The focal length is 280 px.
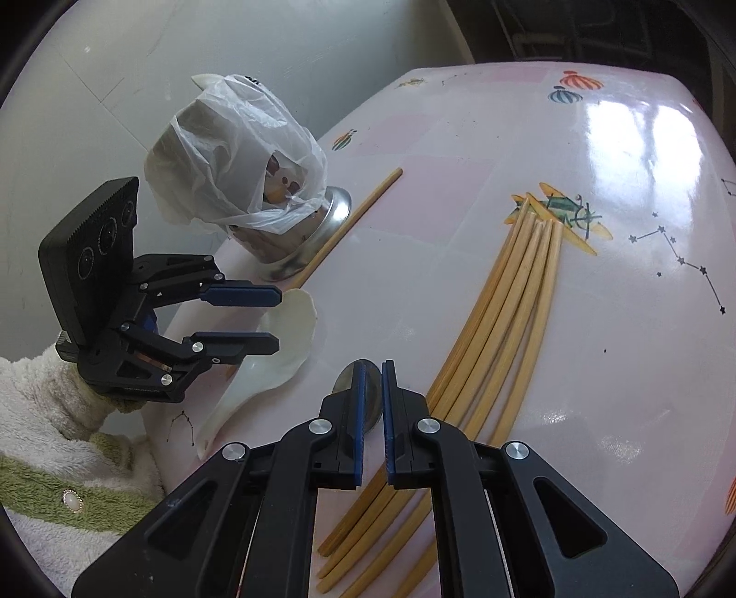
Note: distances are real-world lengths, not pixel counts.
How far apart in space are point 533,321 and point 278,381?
15.9 centimetres

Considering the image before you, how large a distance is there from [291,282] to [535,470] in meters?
0.221

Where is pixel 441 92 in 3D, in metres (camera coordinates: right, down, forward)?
(0.097, -0.309, 0.322)

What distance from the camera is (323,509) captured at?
11.9 cm

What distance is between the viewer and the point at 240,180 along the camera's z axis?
0.551 feet

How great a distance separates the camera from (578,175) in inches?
5.79

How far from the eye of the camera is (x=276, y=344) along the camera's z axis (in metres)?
0.172

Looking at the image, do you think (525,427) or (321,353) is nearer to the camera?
(525,427)

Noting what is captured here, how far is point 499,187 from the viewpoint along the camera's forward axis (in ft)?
0.585

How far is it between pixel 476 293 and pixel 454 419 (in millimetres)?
69

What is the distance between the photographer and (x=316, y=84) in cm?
58.5

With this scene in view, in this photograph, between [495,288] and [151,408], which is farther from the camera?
[151,408]

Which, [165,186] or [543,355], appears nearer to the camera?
[543,355]

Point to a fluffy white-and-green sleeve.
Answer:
(54,441)

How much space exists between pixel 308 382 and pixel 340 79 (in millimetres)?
824

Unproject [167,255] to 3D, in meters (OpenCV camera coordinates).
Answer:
(-0.184, -0.042, 0.198)

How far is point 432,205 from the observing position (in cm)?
20.2

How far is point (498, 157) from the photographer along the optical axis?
7.70 inches
